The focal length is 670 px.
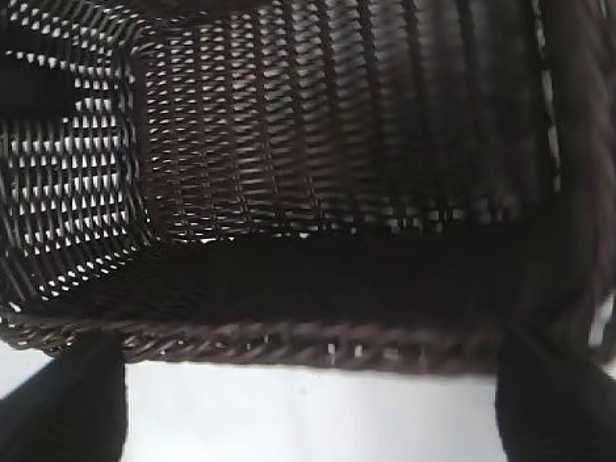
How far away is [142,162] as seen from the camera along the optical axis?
1.320ft

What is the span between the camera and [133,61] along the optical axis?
40.4 cm

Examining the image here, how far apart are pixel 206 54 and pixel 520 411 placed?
320mm

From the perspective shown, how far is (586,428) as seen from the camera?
0.089 m

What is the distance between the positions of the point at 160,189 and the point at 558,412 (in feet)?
1.073

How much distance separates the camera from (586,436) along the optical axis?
3.51 inches

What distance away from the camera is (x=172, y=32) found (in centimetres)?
39.4

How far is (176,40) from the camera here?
15.63 inches

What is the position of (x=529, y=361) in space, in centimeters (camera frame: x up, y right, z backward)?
(-2.0, 3.4, -10.6)

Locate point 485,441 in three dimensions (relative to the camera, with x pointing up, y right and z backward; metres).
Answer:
(-0.097, 0.082, -0.320)

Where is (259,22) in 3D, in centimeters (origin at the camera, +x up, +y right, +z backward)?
(11.5, -2.7, -36.8)

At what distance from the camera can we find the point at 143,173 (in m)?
0.401

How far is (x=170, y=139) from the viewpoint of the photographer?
39.7 centimetres

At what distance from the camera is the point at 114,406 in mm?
117
